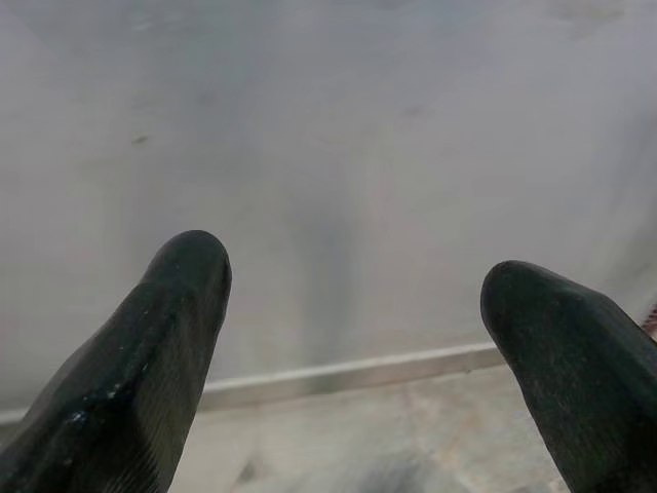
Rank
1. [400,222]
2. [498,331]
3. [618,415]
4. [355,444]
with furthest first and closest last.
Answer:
[355,444], [400,222], [498,331], [618,415]

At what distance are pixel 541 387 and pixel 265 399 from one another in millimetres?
965

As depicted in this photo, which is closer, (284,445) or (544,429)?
(544,429)

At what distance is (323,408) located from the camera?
977 mm

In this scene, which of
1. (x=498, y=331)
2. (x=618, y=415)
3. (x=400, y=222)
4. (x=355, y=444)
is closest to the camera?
(x=618, y=415)

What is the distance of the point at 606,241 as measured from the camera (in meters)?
0.925

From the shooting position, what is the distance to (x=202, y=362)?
0.083 meters

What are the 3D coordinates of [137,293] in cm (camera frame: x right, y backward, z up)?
(-3.4, -7.3, -0.8)

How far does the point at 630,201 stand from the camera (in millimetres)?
872

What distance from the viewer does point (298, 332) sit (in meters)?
0.882

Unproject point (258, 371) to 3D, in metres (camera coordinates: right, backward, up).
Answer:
(-0.168, -0.928, -0.272)

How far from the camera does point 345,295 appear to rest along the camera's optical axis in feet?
2.795

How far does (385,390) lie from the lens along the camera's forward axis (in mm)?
1026

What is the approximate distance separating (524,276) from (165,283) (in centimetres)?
7.3

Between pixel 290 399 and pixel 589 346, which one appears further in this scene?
pixel 290 399

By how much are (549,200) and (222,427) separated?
84.3 centimetres

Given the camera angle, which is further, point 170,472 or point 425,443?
point 425,443

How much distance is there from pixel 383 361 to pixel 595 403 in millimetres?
968

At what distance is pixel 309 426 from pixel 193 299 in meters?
0.951

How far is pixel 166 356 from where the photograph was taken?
0.065 meters

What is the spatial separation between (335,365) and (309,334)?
5.24 inches

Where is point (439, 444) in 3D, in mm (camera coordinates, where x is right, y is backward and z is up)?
(237, -933, -437)

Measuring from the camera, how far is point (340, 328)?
2.957 feet
